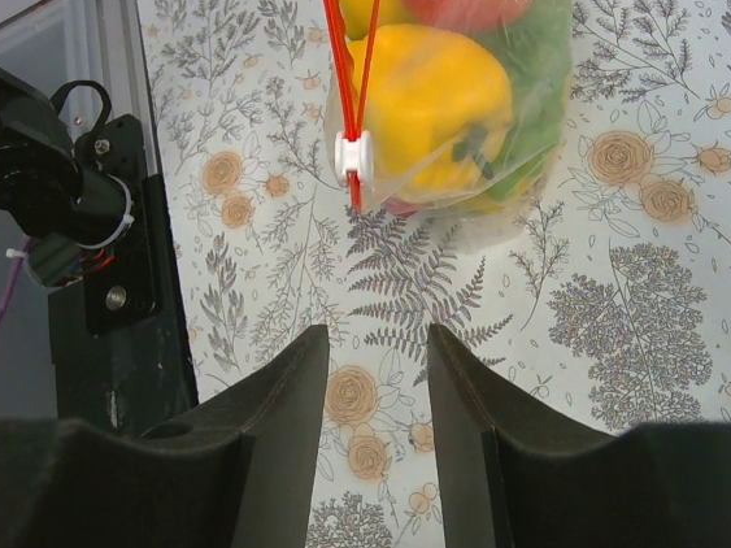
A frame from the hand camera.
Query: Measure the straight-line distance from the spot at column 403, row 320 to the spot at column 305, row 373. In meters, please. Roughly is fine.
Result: 0.24
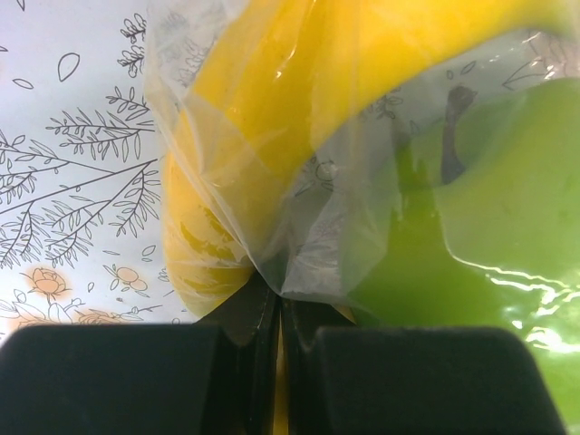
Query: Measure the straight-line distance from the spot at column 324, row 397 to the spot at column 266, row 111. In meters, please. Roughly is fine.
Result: 0.10
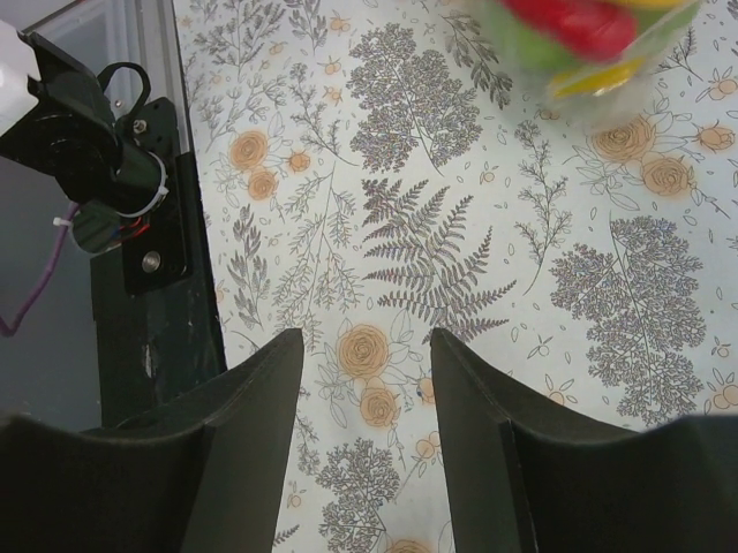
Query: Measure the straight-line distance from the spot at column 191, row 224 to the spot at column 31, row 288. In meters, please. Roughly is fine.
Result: 0.20
